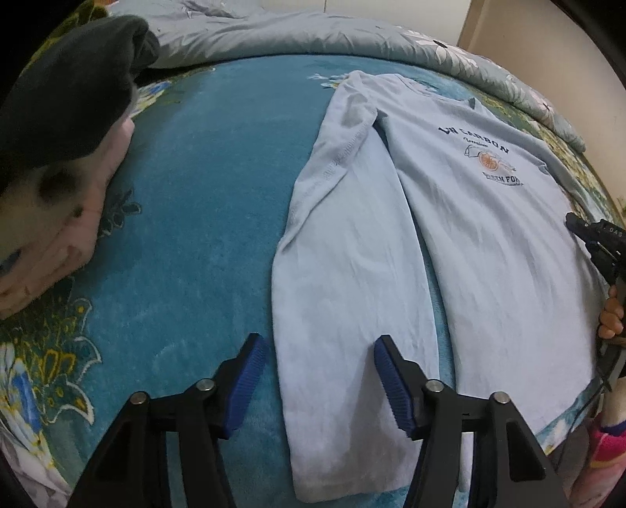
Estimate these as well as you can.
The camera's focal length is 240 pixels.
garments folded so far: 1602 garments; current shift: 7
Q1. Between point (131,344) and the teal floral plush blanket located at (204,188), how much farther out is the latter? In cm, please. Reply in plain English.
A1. Along the optical axis, the teal floral plush blanket located at (204,188) is offset behind point (131,344) by 5.6 cm.

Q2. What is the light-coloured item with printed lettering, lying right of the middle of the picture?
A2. A long-sleeved shirt

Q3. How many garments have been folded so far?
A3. So far, 1602 garments have been folded.

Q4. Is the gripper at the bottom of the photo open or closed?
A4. Open

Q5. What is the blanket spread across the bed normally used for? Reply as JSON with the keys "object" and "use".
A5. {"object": "blanket", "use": "keeping people warm in bed"}

